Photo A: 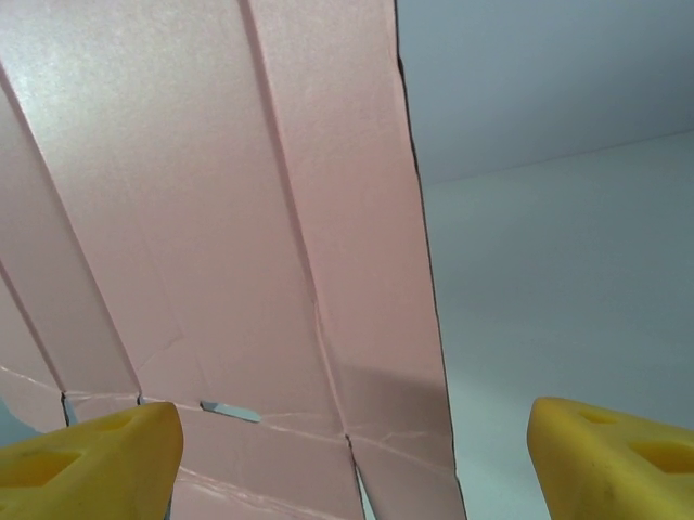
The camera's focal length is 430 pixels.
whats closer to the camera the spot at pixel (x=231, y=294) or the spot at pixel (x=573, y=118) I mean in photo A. spot at pixel (x=231, y=294)
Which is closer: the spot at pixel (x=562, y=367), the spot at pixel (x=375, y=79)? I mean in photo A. spot at pixel (x=375, y=79)
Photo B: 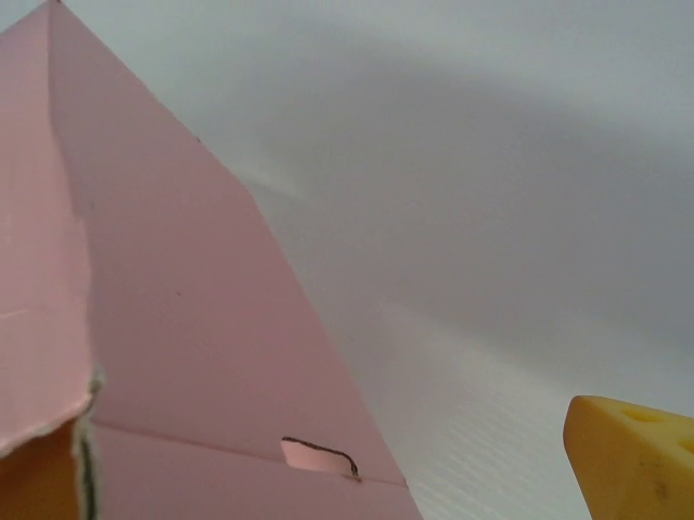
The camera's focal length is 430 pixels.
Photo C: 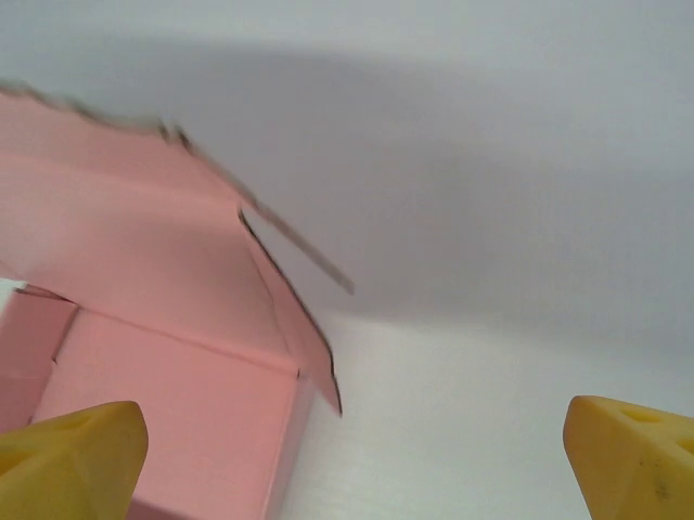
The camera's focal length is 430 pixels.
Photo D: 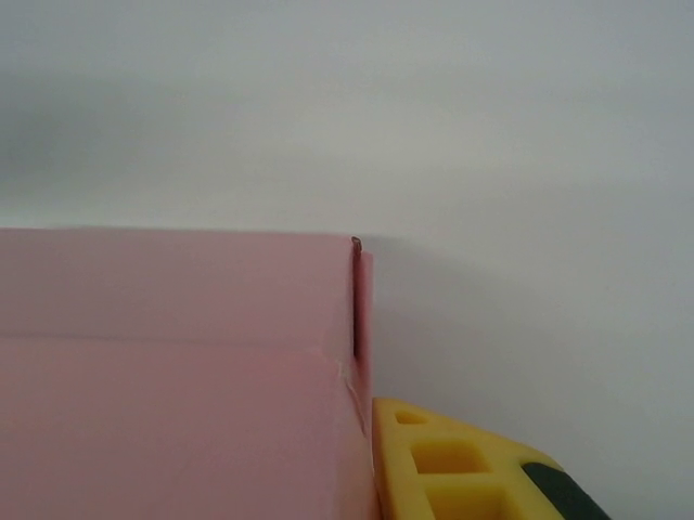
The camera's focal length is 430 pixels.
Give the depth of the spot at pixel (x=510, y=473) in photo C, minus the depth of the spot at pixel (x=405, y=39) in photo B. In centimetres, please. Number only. -12.3
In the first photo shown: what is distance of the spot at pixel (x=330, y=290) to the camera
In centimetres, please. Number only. 10.7
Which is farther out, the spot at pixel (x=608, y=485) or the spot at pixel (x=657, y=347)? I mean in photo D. spot at pixel (x=657, y=347)
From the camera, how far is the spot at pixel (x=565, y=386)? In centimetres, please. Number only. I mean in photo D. 16.4
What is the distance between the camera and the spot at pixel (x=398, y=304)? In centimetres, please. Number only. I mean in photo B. 26.1
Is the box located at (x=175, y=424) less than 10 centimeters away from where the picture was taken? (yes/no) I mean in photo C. No.
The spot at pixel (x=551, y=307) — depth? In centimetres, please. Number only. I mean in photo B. 23.7
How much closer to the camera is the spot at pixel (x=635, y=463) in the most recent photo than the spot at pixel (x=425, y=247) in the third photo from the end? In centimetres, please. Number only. 11.7
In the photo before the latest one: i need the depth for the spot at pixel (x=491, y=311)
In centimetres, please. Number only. 21.3
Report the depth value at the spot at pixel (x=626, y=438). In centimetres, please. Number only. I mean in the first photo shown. 7.1
